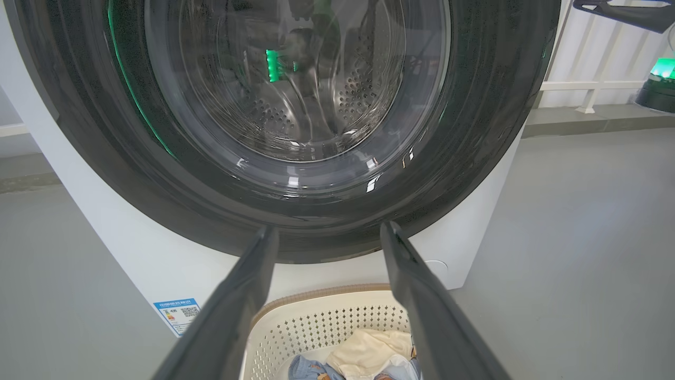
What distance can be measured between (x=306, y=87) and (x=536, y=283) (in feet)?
2.072

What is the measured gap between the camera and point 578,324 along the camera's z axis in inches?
18.65

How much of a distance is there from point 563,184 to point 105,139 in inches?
46.83

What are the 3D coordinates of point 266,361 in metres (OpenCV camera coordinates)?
(-0.111, 0.272, 0.395)

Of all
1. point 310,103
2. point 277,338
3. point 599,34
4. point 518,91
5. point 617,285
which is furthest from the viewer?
point 599,34

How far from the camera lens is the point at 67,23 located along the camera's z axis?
187 mm

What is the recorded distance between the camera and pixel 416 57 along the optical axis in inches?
11.04

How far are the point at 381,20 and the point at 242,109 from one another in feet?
0.604

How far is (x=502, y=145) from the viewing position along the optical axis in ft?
0.945

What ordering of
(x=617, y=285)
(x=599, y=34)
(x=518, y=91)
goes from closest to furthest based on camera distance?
(x=518, y=91)
(x=617, y=285)
(x=599, y=34)

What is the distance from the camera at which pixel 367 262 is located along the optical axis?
1.438ft

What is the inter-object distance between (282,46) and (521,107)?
0.262 m

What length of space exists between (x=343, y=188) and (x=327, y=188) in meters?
0.021

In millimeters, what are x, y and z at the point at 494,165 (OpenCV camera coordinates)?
(184, -23, 301)

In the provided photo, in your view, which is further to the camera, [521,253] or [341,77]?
[521,253]

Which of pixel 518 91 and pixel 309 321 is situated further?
pixel 309 321

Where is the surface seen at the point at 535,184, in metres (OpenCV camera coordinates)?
(0.686, -0.006, 0.881)

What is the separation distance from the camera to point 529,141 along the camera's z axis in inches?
46.07

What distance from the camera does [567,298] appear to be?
0.523 m

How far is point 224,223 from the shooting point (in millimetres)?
308

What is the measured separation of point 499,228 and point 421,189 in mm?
536

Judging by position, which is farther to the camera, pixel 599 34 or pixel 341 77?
pixel 599 34

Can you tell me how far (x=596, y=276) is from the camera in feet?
1.849
